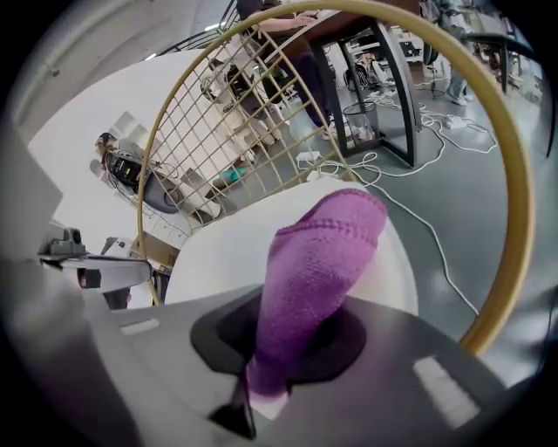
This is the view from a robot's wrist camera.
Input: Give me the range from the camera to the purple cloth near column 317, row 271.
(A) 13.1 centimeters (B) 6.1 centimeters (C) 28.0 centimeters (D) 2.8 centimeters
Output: B
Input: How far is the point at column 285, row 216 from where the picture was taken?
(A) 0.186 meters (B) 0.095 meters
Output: A
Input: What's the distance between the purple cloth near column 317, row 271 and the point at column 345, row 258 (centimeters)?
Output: 1.6 centimeters.
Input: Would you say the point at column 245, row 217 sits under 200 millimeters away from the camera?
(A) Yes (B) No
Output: B
